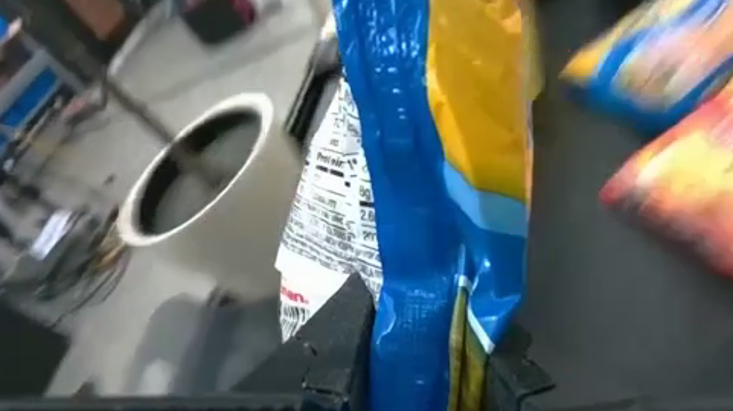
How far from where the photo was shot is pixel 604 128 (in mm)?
354

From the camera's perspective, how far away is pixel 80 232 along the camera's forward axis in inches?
118.98

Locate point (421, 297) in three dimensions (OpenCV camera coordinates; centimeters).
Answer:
(0.8, 1.4, 7.4)

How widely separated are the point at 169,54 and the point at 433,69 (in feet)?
17.156

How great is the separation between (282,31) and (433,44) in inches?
144.80

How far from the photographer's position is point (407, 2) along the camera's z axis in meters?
0.070

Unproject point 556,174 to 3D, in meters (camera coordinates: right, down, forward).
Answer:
(0.134, -0.022, 0.351)

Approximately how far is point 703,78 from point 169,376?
40.0 centimetres

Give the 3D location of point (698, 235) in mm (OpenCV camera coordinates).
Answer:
(172, 15, 257)

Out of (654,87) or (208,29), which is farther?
(208,29)

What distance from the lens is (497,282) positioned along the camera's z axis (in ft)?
0.233

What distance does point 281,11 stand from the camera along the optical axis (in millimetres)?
3774

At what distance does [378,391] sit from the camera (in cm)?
7.6

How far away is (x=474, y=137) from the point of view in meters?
0.069

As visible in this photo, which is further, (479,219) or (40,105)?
(40,105)

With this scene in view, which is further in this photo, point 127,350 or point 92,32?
point 92,32

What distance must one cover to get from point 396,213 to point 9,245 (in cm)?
377.5

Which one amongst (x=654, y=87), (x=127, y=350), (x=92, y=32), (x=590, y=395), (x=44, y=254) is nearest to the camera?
(x=590, y=395)

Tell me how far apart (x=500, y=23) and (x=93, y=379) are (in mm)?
2401

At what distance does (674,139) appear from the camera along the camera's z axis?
0.277 m

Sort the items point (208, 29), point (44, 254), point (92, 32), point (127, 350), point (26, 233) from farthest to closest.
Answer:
point (92, 32) > point (208, 29) > point (26, 233) > point (44, 254) > point (127, 350)

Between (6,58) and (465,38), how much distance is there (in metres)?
5.509

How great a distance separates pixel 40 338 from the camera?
7.275 feet
